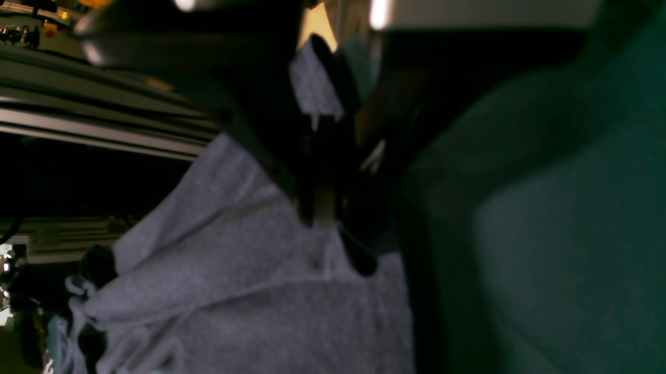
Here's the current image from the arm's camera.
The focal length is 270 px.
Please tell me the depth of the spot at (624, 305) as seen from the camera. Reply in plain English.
The depth of the spot at (624, 305) is 3.2 inches.
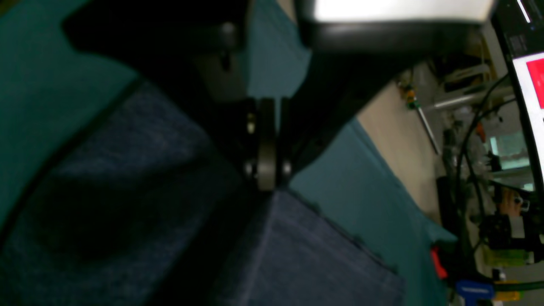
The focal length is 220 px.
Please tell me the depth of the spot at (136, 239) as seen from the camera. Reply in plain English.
The depth of the spot at (136, 239) is 4.6 inches.
